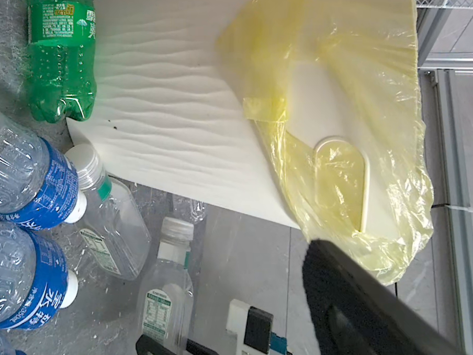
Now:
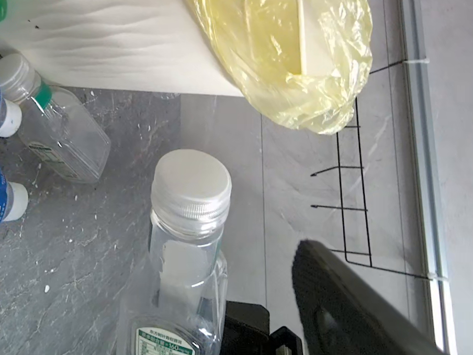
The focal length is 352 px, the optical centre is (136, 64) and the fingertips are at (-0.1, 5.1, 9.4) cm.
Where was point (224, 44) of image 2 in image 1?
[292, 185]
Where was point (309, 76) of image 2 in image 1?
[373, 236]
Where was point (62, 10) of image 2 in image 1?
[142, 120]
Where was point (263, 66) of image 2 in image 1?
[327, 213]
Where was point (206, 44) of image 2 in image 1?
[274, 180]
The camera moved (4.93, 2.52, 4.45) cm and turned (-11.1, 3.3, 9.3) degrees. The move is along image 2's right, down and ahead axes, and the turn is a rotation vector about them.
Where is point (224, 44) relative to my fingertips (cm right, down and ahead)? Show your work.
In image 1: (292, 185)
Lens distortion: small
Without the rotation = (292, 185) rotated by (11.1, -3.3, -9.3) degrees = (274, 88)
Parallax in x = 274 - 224 = 50 px
Pixels from centre = 274 - 136 = 138 px
Depth = (focal length * move right - pixels from centre * move ahead) / parallax = (352 * 4.93 - 138 * 4.45) / 50 = (1735.36 - 614.1) / 50 = 1121.26 / 50 = 22.4 cm
Right of the camera = (x - centre x) * depth / focal length = (224 - 136) * 22.4 / 352 = 5.6 cm
Down from the camera = (y - centre y) * depth / focal length = (44 - 64) * 22.4 / 352 = -1.3 cm
From the fingertips = (right, down, depth) - fingertips = (5.6, -1.3, 22.4) - (-0.1, 5.1, 9.4) = (5.7, -6.4, 13.0) cm
Between the fingers? no
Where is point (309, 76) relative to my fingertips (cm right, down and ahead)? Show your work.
In image 1: (373, 236)
Lens distortion: small, but non-square pixels can throw off triangulation
Depth by eye ≈ 20.6 cm
Right of the camera = (x - centre x) * depth / focal length = (309 - 136) * 20.6 / 352 = 10.1 cm
Down from the camera = (y - centre y) * depth / focal length = (76 - 64) * 20.6 / 352 = 0.7 cm
From the fingertips = (right, down, depth) - fingertips = (10.1, 0.7, 20.6) - (-0.1, 5.1, 9.4) = (10.2, -4.4, 11.2) cm
Between the fingers? no
